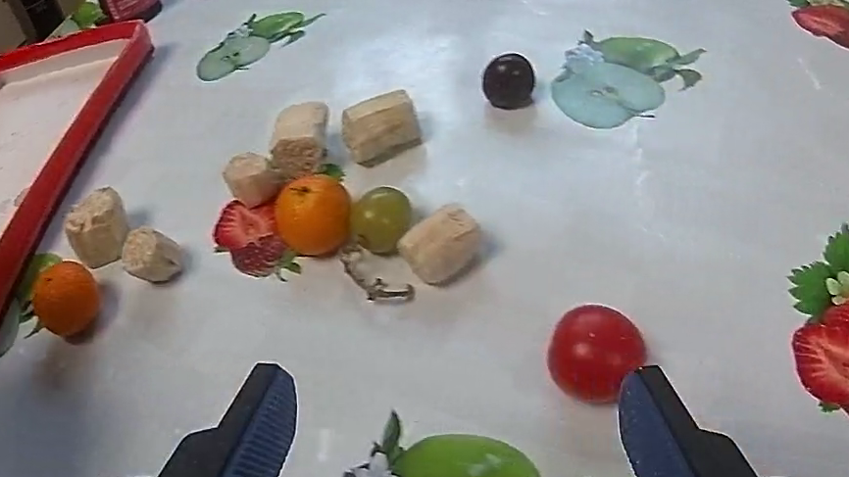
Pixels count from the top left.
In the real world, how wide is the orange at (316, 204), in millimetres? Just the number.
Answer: 33
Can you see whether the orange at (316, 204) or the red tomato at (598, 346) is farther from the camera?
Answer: orange
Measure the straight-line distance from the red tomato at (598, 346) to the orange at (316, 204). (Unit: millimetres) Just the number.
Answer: 128
